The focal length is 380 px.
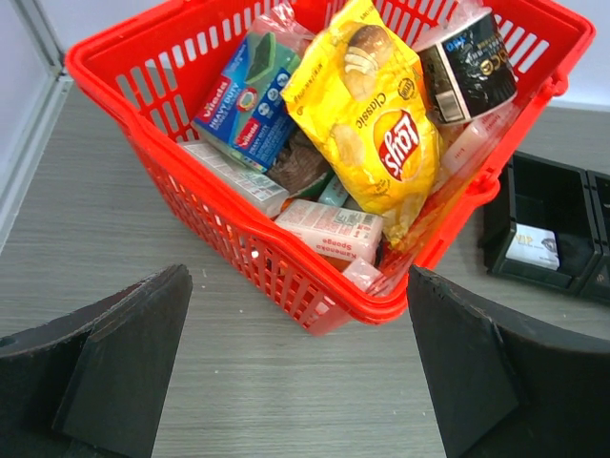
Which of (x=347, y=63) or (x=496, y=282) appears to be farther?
(x=496, y=282)

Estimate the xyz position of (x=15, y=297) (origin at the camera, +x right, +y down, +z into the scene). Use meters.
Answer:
(-0.329, 0.075, 0.419)

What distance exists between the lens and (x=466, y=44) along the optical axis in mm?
414

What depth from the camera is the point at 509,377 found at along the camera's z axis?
0.077 metres

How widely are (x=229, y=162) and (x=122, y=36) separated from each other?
14.0 cm

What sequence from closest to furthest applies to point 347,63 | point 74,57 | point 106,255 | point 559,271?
1. point 74,57
2. point 347,63
3. point 106,255
4. point 559,271

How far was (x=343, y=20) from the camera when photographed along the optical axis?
14.57 inches

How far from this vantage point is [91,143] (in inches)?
20.88

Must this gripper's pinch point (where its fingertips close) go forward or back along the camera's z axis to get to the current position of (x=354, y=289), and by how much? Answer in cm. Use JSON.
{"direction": "forward", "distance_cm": 6.8}

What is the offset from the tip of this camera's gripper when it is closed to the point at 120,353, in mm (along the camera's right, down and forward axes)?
(-43, 12, -57)

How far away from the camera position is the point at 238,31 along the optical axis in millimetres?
398

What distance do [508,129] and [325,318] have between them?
0.767 feet

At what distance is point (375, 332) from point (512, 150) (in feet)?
0.843

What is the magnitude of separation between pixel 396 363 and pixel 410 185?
0.208 metres

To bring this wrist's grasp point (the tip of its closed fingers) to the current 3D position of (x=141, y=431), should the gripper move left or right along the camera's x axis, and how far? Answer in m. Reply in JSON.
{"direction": "left", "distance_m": 0.043}

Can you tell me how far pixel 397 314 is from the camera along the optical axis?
221mm

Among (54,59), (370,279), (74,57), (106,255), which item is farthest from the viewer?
(54,59)

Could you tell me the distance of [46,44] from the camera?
600 millimetres

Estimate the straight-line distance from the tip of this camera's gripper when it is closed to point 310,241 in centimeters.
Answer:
24.5

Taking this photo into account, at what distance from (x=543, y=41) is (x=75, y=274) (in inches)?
24.21

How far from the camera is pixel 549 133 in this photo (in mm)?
670

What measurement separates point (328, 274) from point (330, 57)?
0.243 m

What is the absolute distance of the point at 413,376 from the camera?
0.435m

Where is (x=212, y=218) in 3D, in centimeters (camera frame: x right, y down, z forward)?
(-8.8, -1.1, 35.2)

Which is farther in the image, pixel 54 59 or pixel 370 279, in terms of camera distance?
pixel 54 59

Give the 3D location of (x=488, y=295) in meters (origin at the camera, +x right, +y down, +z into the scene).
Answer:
(0.244, 0.086, 0.497)

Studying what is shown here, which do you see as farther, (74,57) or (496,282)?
(496,282)
